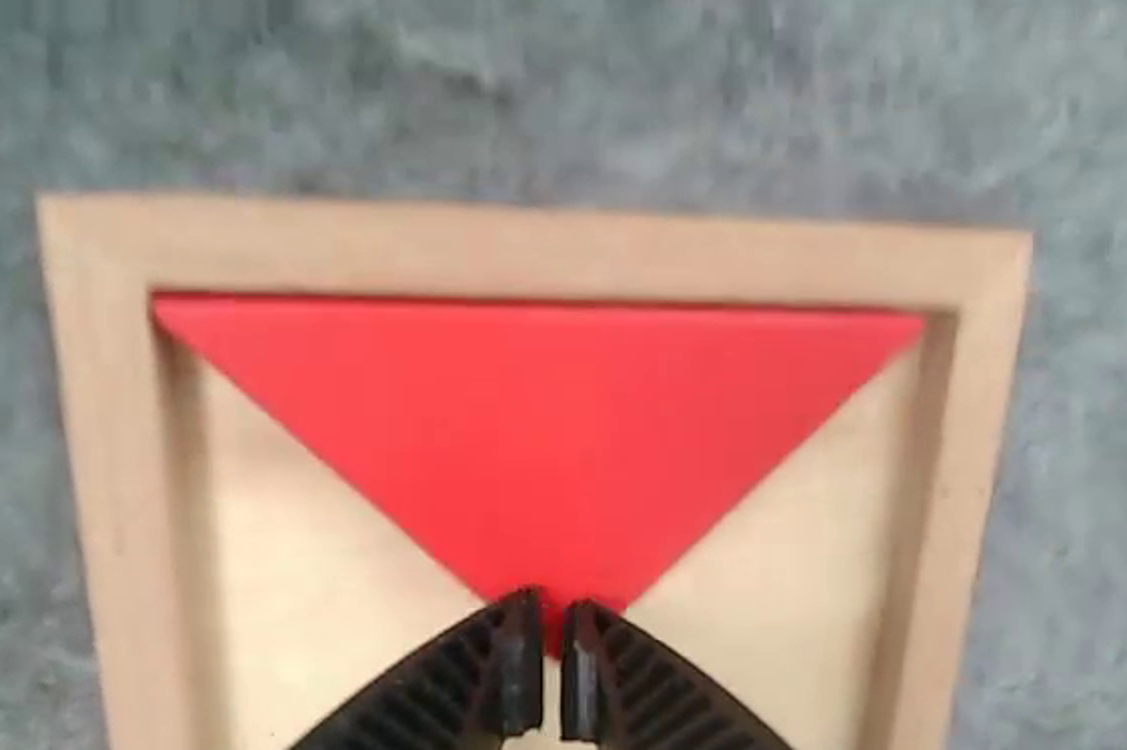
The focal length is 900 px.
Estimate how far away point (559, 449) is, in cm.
12.4
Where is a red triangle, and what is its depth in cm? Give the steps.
Pixel: (557, 449)
Endpoints: (530, 582), (537, 304)
Size in the image = √((537 - 530)² + (582 - 304)²) = 278 px
Actual size ≈ 4.0 cm
Depth = focal length × actual size / size in the image = 900 × 4.0 / 278 = 12.9 cm
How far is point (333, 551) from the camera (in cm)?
12.4
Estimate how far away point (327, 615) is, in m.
0.126
